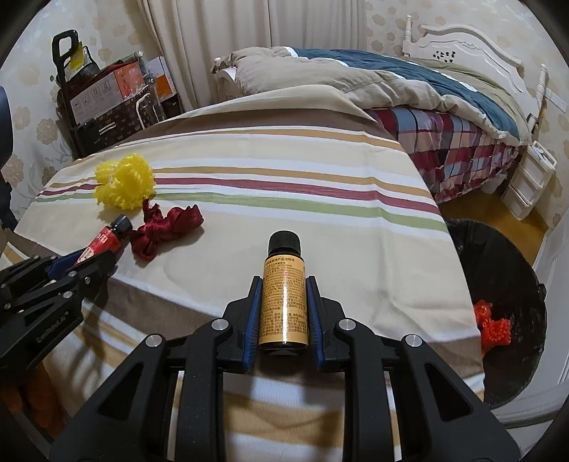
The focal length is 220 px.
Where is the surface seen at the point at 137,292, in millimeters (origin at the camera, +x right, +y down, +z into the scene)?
(-107, 46, 129)

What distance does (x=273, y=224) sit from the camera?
162mm

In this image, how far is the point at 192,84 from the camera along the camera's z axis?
4.646 ft

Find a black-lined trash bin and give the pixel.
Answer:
(505, 270)

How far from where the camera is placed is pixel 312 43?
4.919ft

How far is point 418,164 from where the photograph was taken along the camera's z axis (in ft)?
1.59

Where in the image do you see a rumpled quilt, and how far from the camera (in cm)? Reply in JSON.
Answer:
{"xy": [356, 82], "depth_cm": 32.9}

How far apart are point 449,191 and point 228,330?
2.967 ft

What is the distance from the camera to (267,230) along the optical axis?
0.523 ft

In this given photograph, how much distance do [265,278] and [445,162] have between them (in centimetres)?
70.8

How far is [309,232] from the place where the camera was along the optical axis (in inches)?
6.10

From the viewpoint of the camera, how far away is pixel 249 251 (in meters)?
0.15

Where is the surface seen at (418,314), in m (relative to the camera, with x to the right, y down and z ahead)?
(0.081, 0.051, 0.108)

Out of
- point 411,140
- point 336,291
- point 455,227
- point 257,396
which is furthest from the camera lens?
point 411,140

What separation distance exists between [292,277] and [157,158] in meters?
0.26

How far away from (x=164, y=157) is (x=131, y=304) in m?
0.20

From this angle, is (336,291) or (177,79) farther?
(177,79)

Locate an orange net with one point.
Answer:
[494,323]

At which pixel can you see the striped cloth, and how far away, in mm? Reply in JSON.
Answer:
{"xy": [285, 171], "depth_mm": 205}

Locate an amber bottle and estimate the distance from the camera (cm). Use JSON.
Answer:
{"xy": [283, 309], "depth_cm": 9.5}

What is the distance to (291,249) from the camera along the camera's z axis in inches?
4.90

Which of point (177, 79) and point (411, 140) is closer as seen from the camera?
point (411, 140)
